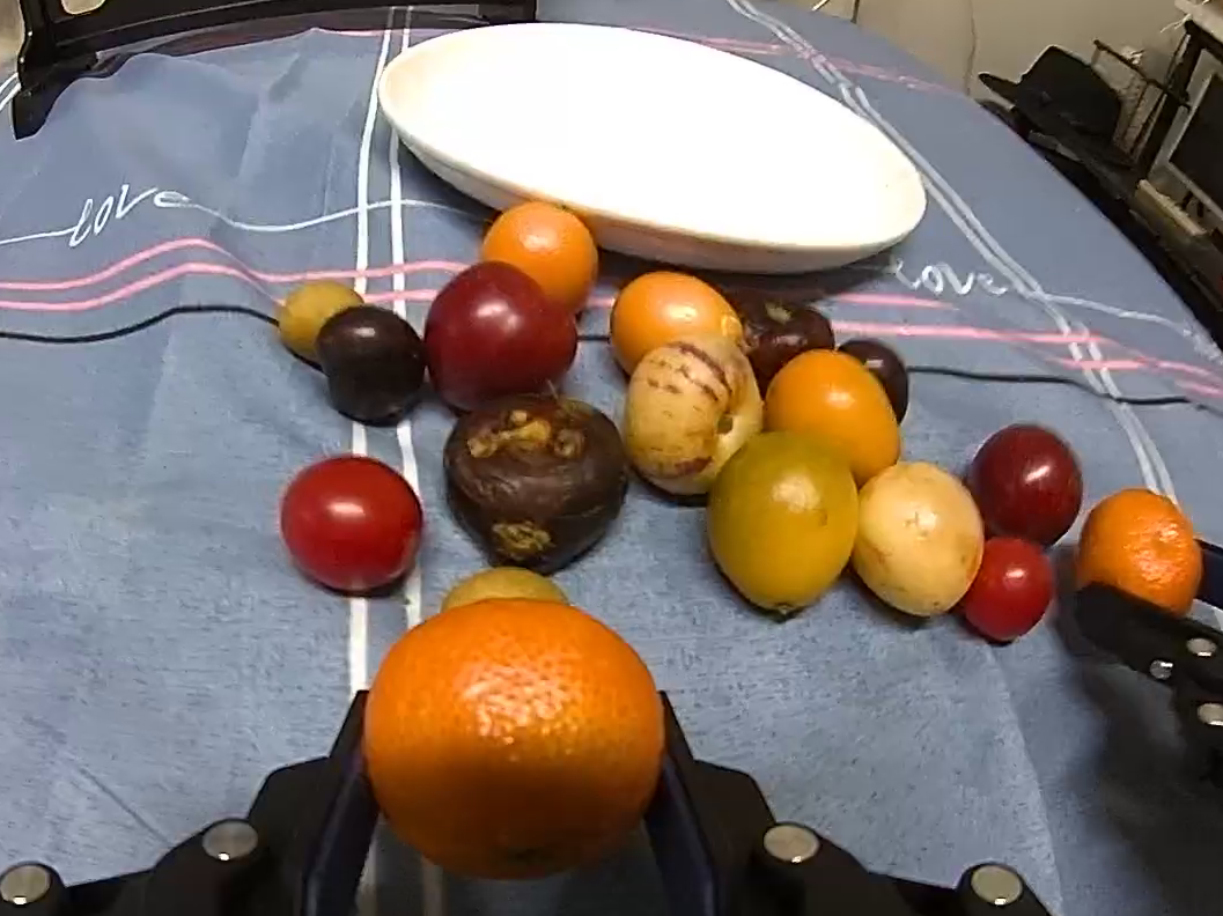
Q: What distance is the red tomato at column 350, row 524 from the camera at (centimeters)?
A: approximately 14.8 centimeters
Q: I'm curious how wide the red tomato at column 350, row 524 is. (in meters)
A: approximately 0.032 meters
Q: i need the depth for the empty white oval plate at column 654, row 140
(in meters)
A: approximately 0.306 meters
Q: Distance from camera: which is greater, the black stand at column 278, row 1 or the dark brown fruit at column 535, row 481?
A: the black stand
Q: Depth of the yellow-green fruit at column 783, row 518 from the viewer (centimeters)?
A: approximately 15.0 centimeters
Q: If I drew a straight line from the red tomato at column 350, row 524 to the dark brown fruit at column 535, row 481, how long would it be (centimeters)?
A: approximately 4.2 centimeters
